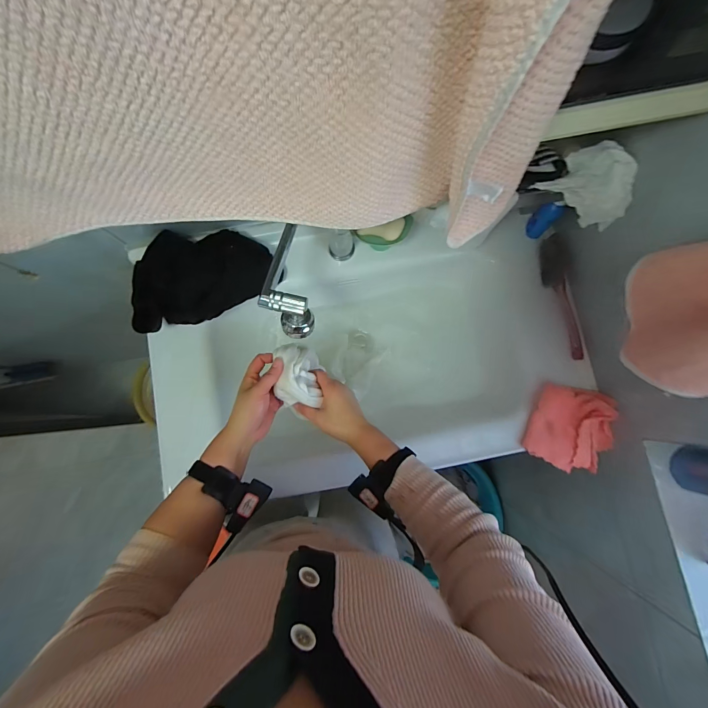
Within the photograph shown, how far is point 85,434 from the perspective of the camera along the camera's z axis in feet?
4.537

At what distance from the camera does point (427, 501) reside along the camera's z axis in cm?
43.7

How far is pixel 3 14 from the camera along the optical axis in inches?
6.51

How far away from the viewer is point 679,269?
1.217 feet

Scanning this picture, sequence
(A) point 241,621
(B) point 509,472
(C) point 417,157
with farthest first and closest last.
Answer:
(B) point 509,472 > (C) point 417,157 > (A) point 241,621

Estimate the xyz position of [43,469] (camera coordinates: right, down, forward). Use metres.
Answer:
(-1.249, 0.465, 1.374)

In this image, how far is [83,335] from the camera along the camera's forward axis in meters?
1.351

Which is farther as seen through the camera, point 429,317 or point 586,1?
point 429,317

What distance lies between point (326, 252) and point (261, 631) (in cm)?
60.6

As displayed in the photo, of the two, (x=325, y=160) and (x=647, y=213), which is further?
(x=647, y=213)

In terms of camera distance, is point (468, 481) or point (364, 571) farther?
point (468, 481)

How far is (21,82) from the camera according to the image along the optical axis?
19.9cm

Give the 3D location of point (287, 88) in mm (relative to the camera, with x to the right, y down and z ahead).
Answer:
(-41, -164, 211)

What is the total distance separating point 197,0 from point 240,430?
422 mm

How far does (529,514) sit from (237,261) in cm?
105.3

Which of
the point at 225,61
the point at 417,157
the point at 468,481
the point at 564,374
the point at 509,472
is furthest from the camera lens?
the point at 468,481

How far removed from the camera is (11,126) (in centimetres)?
22.5

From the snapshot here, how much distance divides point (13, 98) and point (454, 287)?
663 mm

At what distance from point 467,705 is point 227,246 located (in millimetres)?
639

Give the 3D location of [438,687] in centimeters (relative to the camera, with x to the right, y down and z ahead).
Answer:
(5.1, 20.1, 20.6)

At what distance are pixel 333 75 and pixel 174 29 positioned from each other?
86 mm

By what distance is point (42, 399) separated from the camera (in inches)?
51.87

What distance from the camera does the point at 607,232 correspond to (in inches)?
21.73
